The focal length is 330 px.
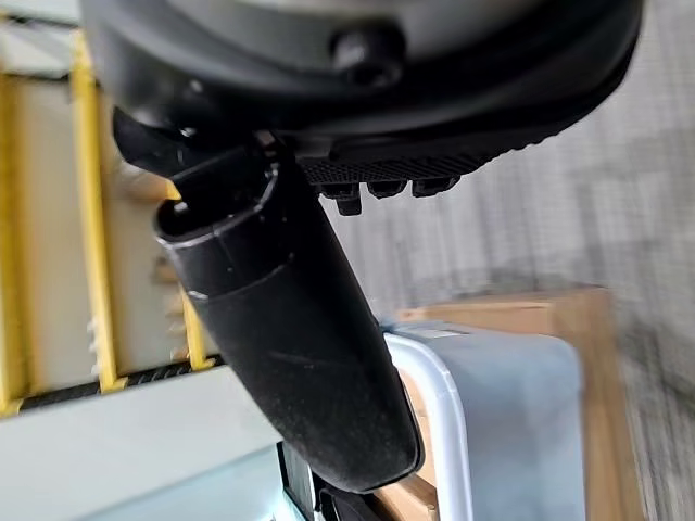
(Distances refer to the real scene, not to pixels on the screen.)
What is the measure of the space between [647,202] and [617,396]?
294 millimetres

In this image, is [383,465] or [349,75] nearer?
[349,75]

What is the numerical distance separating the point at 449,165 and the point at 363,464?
74mm

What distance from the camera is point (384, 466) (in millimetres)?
78

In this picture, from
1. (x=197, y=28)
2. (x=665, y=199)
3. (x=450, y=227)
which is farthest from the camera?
(x=450, y=227)

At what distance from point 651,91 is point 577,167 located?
0.446 ft

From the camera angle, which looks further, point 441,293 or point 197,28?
point 441,293

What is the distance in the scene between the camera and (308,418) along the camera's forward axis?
71mm

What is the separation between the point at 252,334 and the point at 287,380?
0.042 ft

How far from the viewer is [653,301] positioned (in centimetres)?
49.8

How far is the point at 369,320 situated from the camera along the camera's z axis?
0.237ft

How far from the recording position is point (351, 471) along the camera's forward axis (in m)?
0.08

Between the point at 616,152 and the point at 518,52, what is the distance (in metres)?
0.64

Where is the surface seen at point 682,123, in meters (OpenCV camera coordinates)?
(0.463, -0.204, 0.444)

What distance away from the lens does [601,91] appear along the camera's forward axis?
0.185 ft

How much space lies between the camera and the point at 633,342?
52.1 centimetres

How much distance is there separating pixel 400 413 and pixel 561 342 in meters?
0.43

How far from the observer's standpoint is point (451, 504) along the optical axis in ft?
0.88

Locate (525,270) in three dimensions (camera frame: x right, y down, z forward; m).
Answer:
(0.366, 0.001, 0.675)

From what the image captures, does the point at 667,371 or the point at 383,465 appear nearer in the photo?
the point at 383,465

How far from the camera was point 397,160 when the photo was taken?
0.07 meters

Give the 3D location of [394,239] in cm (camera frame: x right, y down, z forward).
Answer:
(15.2, -10.1, 105.0)

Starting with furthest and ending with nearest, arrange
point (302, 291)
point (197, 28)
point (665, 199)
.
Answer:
point (665, 199) → point (302, 291) → point (197, 28)
